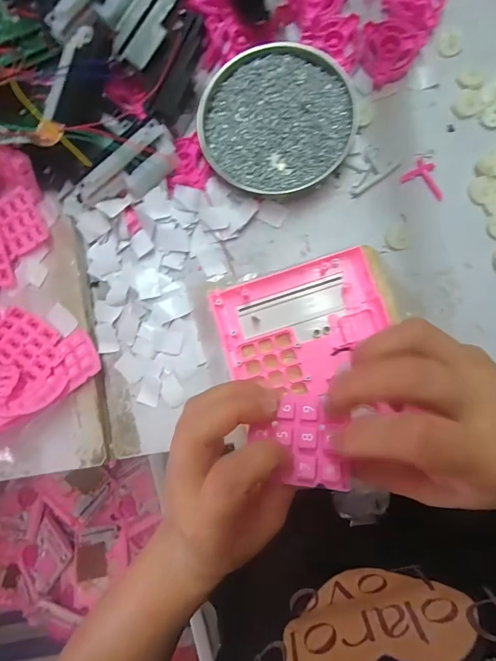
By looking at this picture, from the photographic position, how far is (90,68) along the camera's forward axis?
319mm

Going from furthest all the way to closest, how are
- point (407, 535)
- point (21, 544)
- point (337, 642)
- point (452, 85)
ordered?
1. point (21, 544)
2. point (407, 535)
3. point (452, 85)
4. point (337, 642)

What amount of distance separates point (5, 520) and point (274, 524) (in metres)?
1.093

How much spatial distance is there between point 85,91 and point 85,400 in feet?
0.894

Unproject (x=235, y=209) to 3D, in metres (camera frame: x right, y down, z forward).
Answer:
(-0.011, -0.113, 0.354)

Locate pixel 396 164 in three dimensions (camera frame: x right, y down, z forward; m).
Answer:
(0.134, -0.151, 0.343)

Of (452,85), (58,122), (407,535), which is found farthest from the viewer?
(407,535)

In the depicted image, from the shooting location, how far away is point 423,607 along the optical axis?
0.677 feet

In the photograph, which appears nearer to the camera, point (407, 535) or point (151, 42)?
point (151, 42)

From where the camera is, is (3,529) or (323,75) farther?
(3,529)

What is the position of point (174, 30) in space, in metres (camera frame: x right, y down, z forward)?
(-0.065, -0.265, 0.335)

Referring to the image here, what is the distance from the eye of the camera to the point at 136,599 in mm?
263

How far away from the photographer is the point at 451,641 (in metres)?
0.185

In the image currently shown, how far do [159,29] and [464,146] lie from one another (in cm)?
28.6

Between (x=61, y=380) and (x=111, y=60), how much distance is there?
0.285 meters

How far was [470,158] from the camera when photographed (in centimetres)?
33.6

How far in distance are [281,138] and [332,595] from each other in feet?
1.200

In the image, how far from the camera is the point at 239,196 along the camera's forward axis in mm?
354

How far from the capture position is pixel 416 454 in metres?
0.152

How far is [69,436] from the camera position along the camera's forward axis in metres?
0.356

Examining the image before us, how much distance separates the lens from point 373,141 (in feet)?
1.143

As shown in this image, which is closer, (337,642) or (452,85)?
(337,642)

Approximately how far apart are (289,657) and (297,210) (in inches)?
12.81
